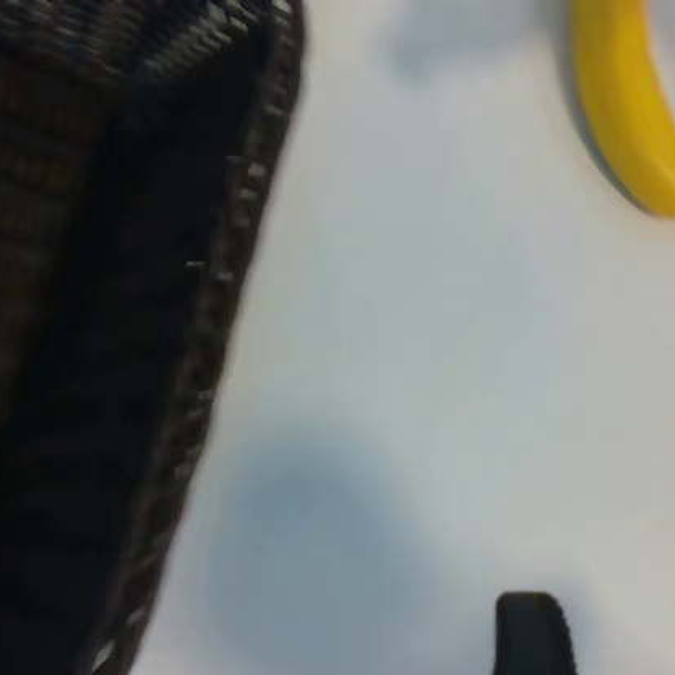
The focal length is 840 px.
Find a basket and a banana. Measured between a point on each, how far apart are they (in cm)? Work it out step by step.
Basket: at (70, 158), depth: about 28.8 cm
Banana: at (646, 153), depth: about 46.2 cm
Difference in the image plane: about 25.4 cm
Depth difference = 46.2 - 28.8 = 17.4 cm
Straight-line distance = sqrt(difference in the image plane^2 + depth difference^2) = sqrt(25.4^2 + 17.4^2) = 30.8 cm
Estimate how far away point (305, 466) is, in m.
0.355
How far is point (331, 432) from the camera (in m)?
0.365
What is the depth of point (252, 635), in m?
0.332
